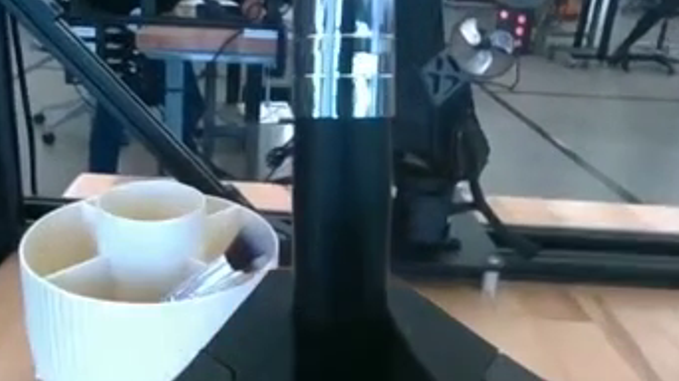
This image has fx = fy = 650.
Kindly provide the distance between the point at (82, 213) and the makeup brush at (338, 139).
35.2 centimeters
Need to know if the point at (409, 36) is further from the camera than the point at (366, 126). (yes/no)
Yes
Which is nearest the camera out of the makeup brush at (338, 139) and the point at (628, 298)?
The makeup brush at (338, 139)
Of the point at (316, 86) and the point at (38, 245), which lies nearer to the camera?
The point at (316, 86)
